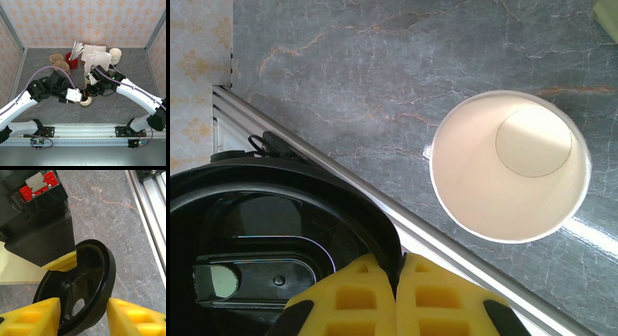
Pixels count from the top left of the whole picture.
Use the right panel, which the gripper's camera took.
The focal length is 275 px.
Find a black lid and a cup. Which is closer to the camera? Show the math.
Black lid: at (275, 238), depth ≈ 10.2 cm
Cup: at (509, 164), depth ≈ 25.2 cm
Compare the depths: 10.2 < 25.2
Closer: black lid
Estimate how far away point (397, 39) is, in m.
0.30
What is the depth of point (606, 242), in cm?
22.4
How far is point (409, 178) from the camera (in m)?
0.33
